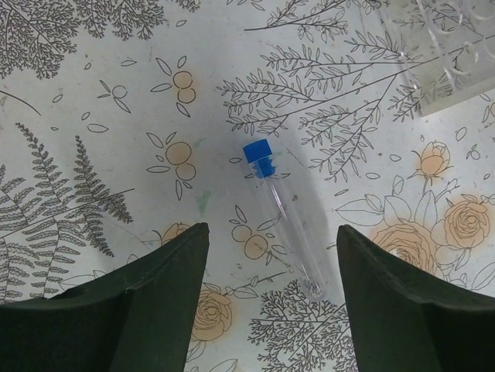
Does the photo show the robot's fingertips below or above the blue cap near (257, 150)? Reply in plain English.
The robot's fingertips appear below the blue cap near (257, 150) in the photo.
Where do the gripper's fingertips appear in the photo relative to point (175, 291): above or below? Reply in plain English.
The gripper's fingertips appear above point (175, 291) in the photo.
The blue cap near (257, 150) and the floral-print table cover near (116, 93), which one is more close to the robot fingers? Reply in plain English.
The blue cap — that one's closer.
